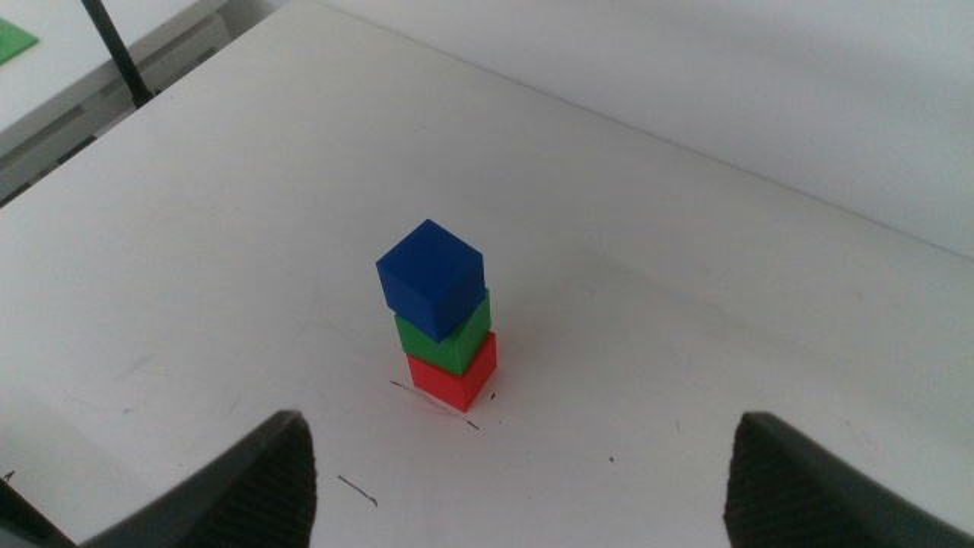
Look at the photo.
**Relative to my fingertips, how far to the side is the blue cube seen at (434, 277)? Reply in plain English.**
The arm's lateral step to align the jaws with the blue cube seen at (434, 277) is 0.039 metres to the left.

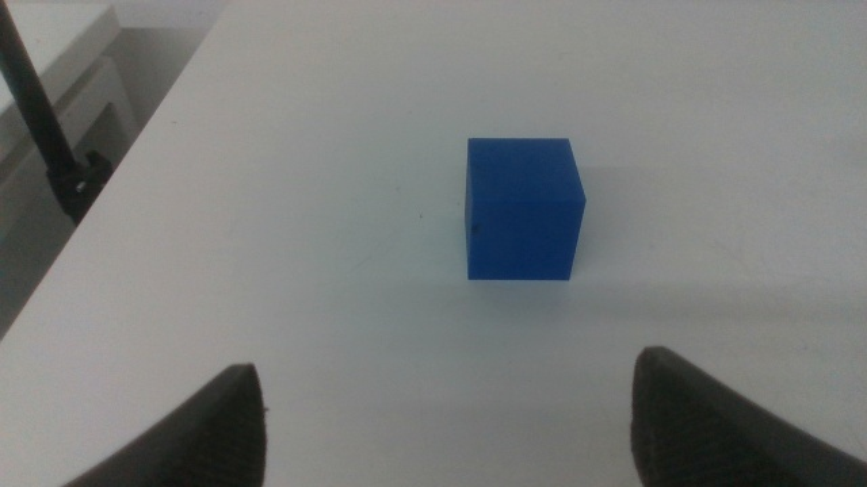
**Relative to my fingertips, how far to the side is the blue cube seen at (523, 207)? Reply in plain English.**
The arm's lateral step to align the jaws with the blue cube seen at (523, 207) is 0.034 metres to the right.

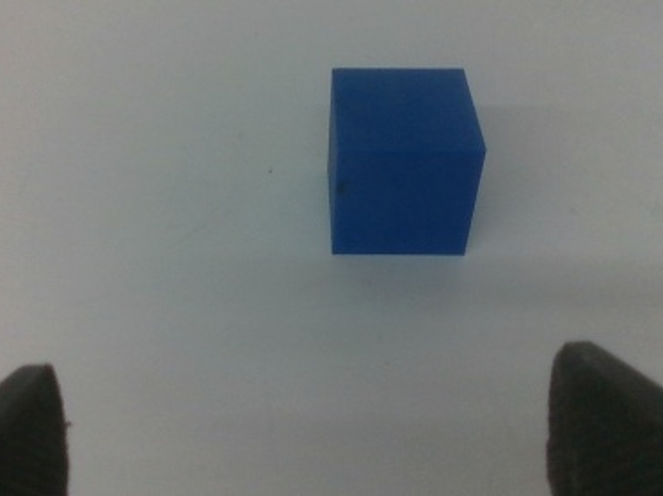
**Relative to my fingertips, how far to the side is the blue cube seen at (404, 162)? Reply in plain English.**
The arm's lateral step to align the jaws with the blue cube seen at (404, 162) is 0.033 metres to the right.

